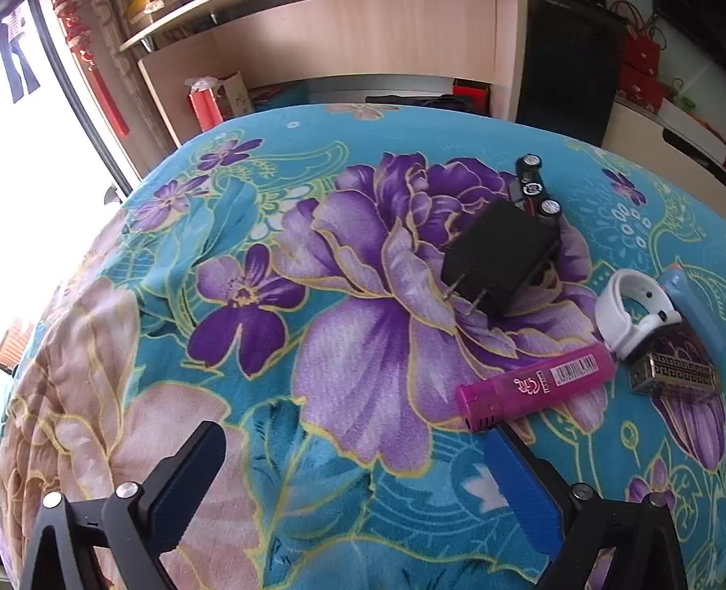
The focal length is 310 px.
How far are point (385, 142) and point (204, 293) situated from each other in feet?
0.604

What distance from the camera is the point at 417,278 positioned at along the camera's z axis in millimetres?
154

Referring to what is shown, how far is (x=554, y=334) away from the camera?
0.434ft

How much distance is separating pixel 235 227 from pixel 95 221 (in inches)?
70.16

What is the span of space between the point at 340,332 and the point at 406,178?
12.5 centimetres

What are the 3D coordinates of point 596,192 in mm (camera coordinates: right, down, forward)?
(185, -88, 187)

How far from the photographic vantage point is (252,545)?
0.281 ft

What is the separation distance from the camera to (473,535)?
0.083m

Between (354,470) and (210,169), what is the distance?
271 millimetres

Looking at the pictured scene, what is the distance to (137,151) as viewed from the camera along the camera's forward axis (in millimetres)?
959

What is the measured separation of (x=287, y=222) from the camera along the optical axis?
0.607ft

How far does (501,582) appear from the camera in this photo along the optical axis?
0.228ft

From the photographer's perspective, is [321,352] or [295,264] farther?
[295,264]

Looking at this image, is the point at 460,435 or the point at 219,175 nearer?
the point at 460,435

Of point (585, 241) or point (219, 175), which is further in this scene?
point (219, 175)

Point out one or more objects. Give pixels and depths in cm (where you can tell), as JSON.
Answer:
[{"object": "black plug adapter", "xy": [499, 264], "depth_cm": 12.9}, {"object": "black toy car", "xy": [537, 188], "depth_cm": 15.3}, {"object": "pink lighter", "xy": [535, 386], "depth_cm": 10.9}, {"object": "gold patterned lighter", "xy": [677, 376]}, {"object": "white watch", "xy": [631, 310]}]

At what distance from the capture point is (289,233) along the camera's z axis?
0.586ft

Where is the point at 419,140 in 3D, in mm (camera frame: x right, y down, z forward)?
(48, -131, 238)
